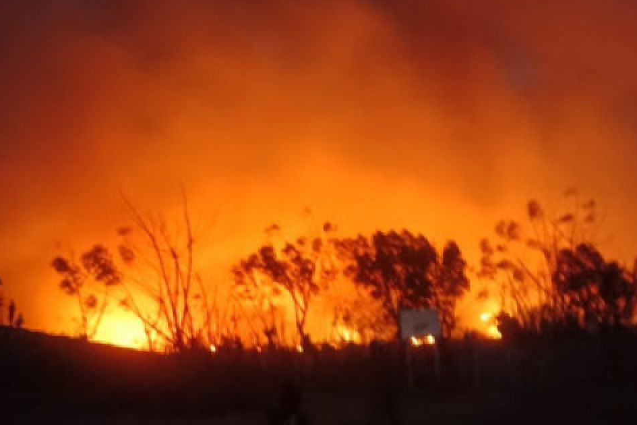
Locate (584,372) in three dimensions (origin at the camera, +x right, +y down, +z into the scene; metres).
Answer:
(8.71, 5.24, 34.81)

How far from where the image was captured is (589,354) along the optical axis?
36.3 m

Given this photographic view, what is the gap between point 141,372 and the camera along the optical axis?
3122cm

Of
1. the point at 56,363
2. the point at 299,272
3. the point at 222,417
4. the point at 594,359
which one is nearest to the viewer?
the point at 222,417

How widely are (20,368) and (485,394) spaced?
1277 cm

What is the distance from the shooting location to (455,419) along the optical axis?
2303 cm

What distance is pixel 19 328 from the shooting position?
37.1 m

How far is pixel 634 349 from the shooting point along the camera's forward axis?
127 ft

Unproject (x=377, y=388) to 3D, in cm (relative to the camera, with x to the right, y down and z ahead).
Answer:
(136, 409, 2460)

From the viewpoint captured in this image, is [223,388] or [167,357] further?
[167,357]

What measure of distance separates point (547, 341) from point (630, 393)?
13112 mm

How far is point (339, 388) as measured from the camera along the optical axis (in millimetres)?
31889

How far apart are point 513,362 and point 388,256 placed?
50.8ft

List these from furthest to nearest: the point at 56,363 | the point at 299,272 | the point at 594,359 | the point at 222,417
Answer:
1. the point at 299,272
2. the point at 594,359
3. the point at 56,363
4. the point at 222,417

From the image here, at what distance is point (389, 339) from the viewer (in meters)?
46.9

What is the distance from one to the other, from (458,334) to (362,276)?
6.01 metres

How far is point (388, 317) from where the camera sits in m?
48.9

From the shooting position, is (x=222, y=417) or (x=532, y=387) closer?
(x=222, y=417)

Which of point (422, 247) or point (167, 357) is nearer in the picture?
point (167, 357)

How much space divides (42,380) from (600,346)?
1903cm

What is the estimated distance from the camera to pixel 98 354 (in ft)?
108

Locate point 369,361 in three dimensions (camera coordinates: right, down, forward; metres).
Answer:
(1.65, 4.82, 34.22)

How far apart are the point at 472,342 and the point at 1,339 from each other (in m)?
14.6
